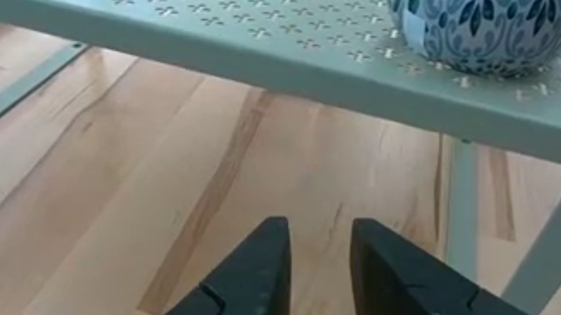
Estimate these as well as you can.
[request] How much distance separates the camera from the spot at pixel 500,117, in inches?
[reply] 5.5
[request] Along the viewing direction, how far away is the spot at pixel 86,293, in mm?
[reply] 233
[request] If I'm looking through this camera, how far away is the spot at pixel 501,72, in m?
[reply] 0.150
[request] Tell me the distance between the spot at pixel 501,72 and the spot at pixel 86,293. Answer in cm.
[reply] 18.2
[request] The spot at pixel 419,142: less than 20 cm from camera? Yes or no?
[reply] no
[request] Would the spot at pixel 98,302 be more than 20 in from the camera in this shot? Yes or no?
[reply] no
